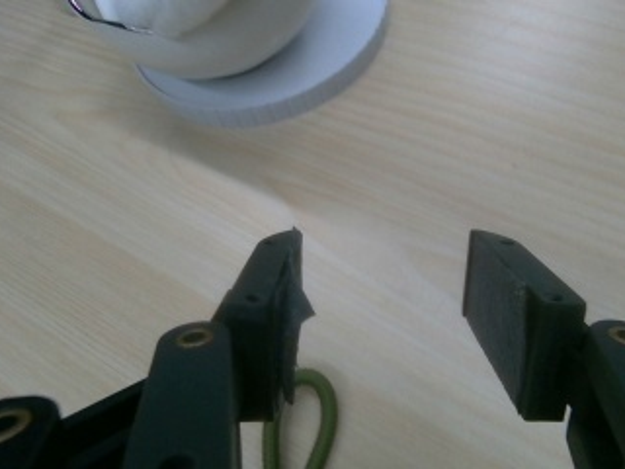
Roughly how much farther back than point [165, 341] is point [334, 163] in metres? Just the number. 0.160
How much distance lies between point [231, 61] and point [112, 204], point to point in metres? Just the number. 0.106
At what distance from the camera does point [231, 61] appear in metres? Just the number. 0.213
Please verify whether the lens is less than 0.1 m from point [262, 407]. Yes.
